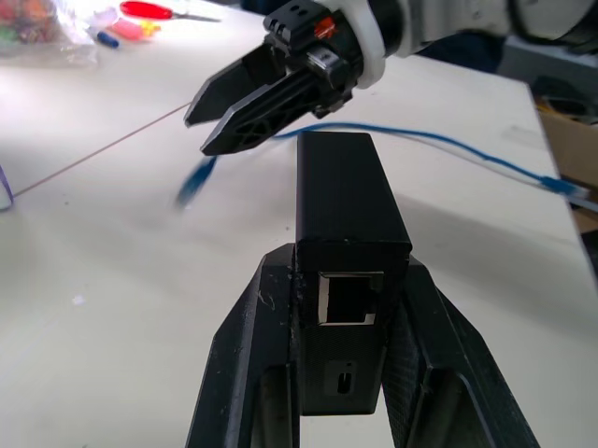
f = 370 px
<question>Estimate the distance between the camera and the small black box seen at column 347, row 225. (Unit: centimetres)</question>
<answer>7.1 cm</answer>
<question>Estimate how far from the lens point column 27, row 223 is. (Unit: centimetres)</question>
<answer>22.9 cm</answer>
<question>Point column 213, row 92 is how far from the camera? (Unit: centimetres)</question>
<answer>23.5 cm</answer>
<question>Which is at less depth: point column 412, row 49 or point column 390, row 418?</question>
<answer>point column 390, row 418</answer>
